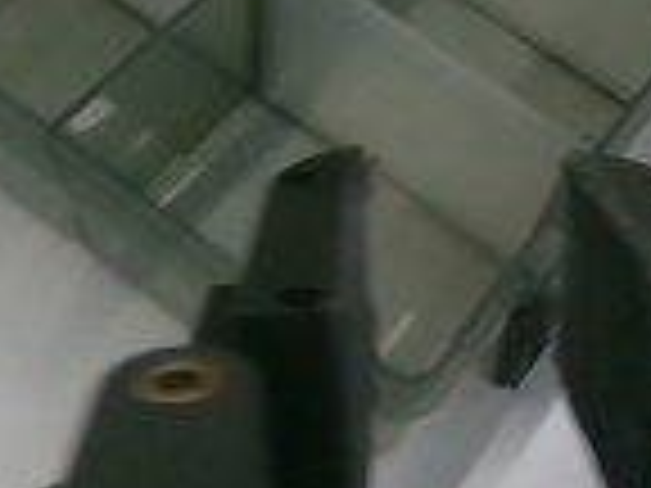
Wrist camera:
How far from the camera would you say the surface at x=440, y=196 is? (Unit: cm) 18.0
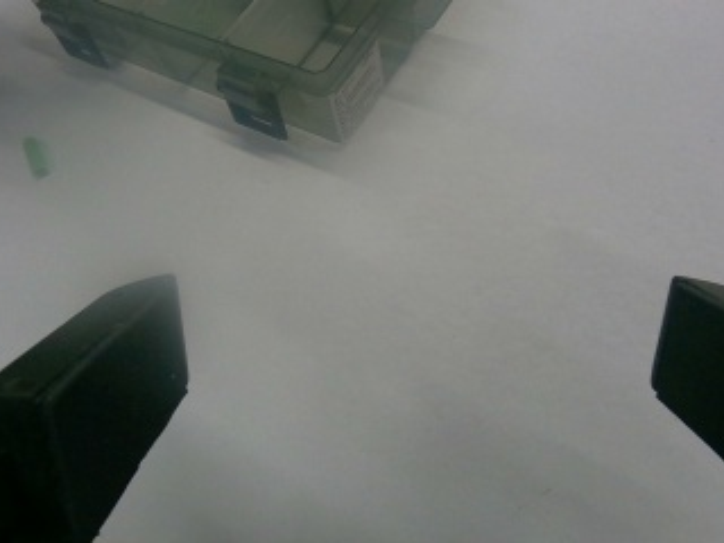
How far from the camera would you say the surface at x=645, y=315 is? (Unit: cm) 16.4
